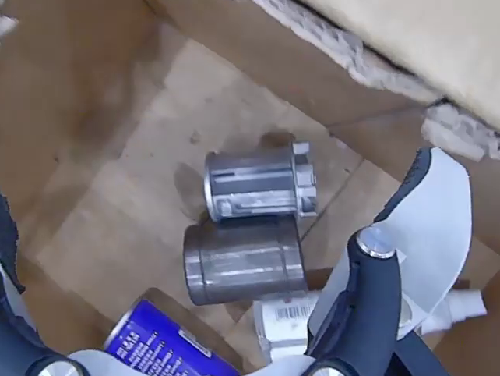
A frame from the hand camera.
The real-world width of the small metal cylinder at (234, 260) is close to 5cm.
The actual length of the small metal cylinder at (234, 260) is close to 7cm.
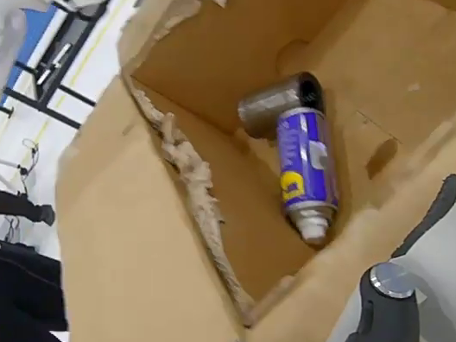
The real-world width of the purple can is close to 5cm.
The actual length of the purple can is close to 12cm.
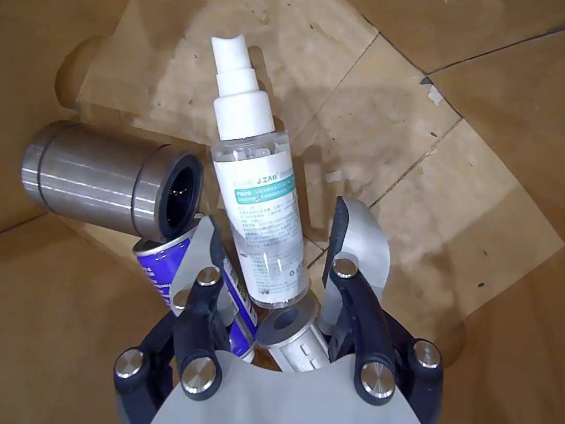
The real-world width of the steel cylinder at (124, 183) is close to 5cm.
The actual length of the white bottle is close to 14cm.
